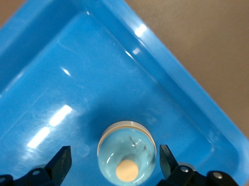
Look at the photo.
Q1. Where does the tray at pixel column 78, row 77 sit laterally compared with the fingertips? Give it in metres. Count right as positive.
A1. -0.041

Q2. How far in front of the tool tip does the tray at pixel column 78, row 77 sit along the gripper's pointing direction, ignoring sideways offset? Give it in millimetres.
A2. 10

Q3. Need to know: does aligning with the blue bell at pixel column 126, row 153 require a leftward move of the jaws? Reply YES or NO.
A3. NO

